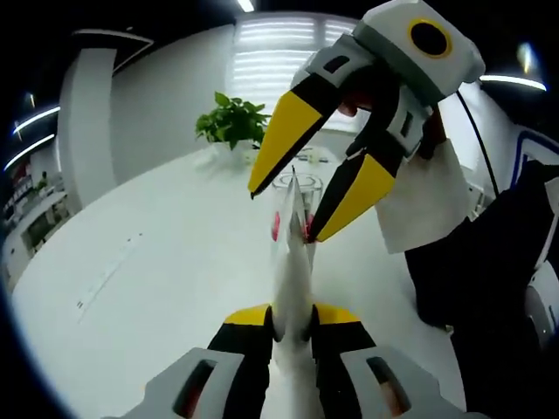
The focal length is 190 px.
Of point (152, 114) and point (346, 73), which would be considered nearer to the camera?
point (346, 73)

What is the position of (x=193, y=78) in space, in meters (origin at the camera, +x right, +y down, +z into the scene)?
(-1.242, -1.862, 1.649)

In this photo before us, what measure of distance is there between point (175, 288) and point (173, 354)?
4.24 inches

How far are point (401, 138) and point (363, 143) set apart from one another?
2.4 centimetres

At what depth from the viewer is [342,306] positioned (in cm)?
22.1

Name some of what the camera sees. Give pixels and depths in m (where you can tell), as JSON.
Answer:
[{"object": "clear container", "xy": [299, 185]}, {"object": "slim white tube", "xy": [291, 262], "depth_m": 0.077}, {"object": "white table", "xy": [157, 253], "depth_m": 0.285}]

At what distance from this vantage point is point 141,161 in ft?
7.182

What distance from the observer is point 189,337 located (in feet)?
0.542

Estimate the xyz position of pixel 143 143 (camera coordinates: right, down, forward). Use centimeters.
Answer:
(-227.2, -121.8, 205.9)

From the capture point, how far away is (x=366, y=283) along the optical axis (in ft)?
0.844

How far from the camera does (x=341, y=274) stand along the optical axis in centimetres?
27.5

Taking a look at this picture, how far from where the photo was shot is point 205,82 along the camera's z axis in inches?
66.83

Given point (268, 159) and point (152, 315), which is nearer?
point (268, 159)

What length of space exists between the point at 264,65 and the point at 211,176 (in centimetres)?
193.9

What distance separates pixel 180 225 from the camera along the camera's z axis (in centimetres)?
37.4

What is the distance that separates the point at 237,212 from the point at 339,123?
2.092 metres

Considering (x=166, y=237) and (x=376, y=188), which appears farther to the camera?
(x=166, y=237)

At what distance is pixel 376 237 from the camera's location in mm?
365
